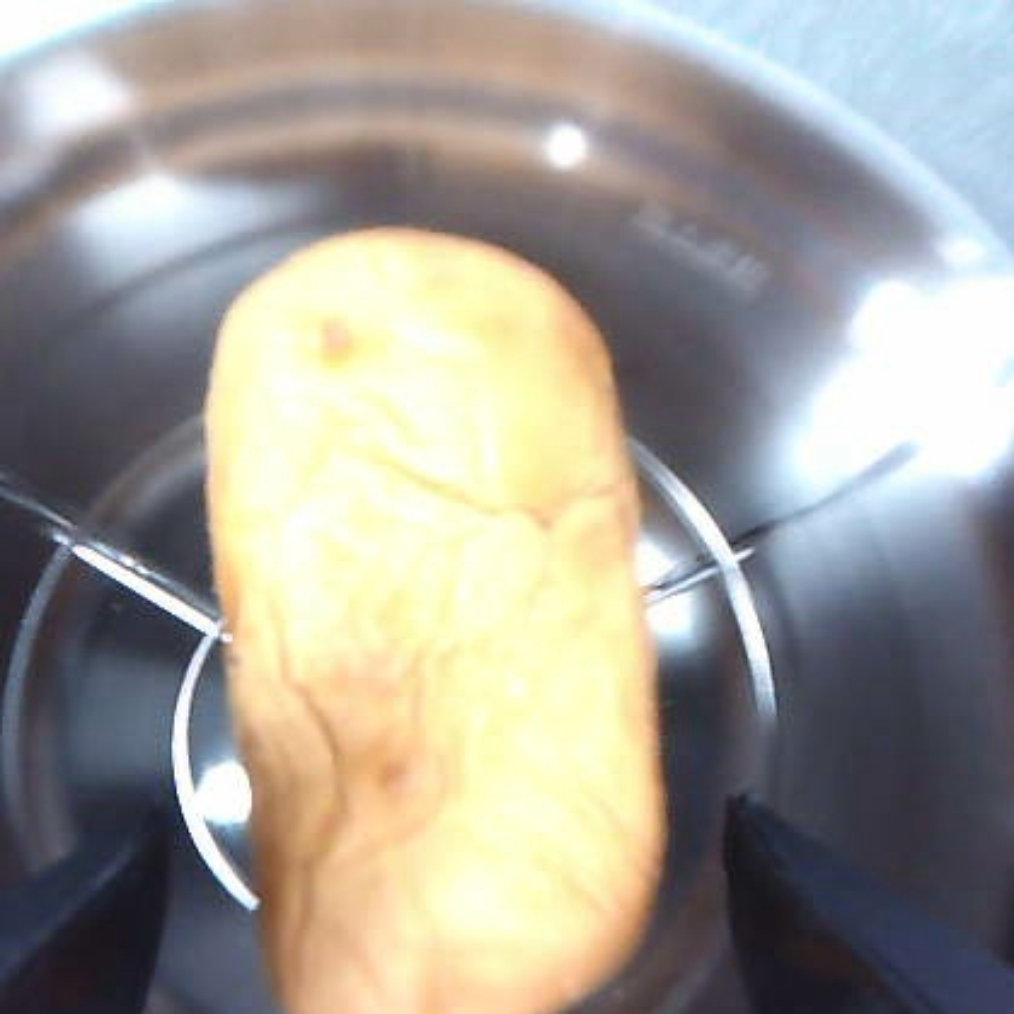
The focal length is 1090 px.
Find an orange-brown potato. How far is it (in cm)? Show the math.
Pixel: (431, 640)
Edge pixels: (226, 664), (645, 618)
Span in the image = √((645 - 226)² + (664 - 618)²) = 422 px
Real span ≈ 4.4 cm
Depth = focal length · real span / span in the image = 1090 · 4.4 / 422 = 11.4 cm
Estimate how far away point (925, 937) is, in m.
0.090
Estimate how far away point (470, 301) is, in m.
0.115
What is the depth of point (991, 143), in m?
0.253
